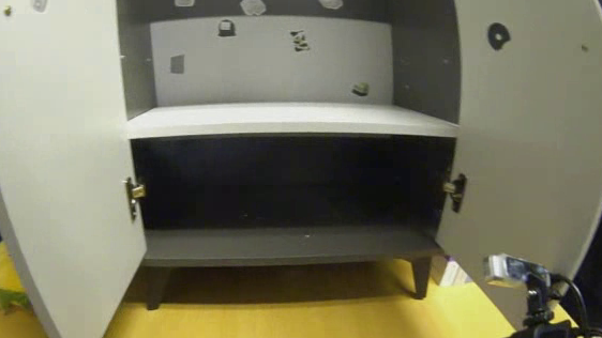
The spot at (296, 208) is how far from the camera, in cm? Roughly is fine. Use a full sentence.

The spot at (296, 208) appears at a camera distance of 60 cm.

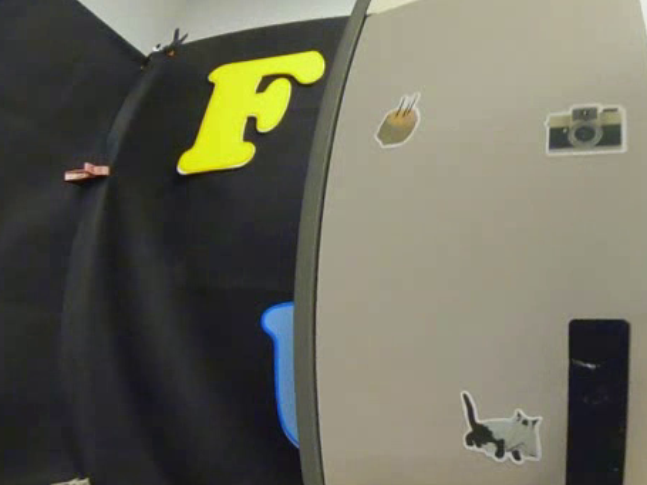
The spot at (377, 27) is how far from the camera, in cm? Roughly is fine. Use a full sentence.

The spot at (377, 27) appears at a camera distance of 41 cm.

